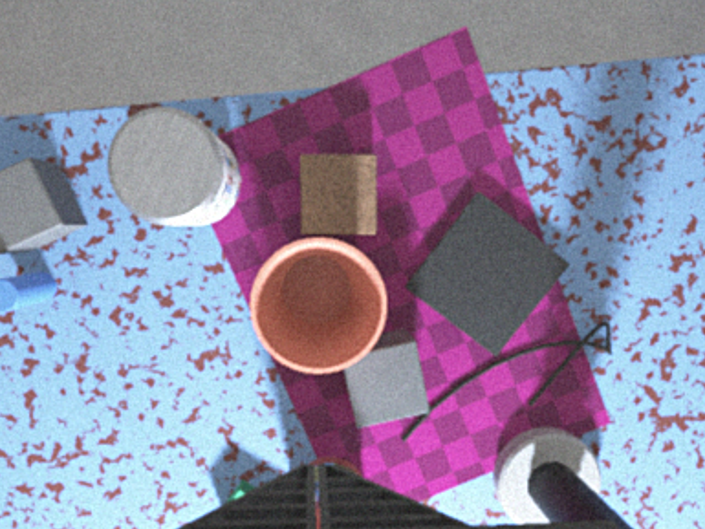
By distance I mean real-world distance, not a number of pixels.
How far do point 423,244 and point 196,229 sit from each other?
7.45 inches

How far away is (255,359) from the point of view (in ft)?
1.673

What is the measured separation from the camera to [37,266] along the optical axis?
492 mm

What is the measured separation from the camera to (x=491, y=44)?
1.335 metres

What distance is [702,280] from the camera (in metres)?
0.535

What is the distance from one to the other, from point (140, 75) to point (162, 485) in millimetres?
1008

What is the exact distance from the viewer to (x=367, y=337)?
41.5 centimetres

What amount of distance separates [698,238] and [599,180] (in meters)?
0.101

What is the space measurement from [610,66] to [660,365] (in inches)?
10.05

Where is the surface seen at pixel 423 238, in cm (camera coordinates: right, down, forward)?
(5.9, -2.0, 51.3)

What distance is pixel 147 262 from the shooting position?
498 mm

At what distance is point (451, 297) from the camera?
0.508m

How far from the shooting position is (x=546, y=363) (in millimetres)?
528

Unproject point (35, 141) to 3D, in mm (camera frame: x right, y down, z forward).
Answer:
(-255, -97, 486)
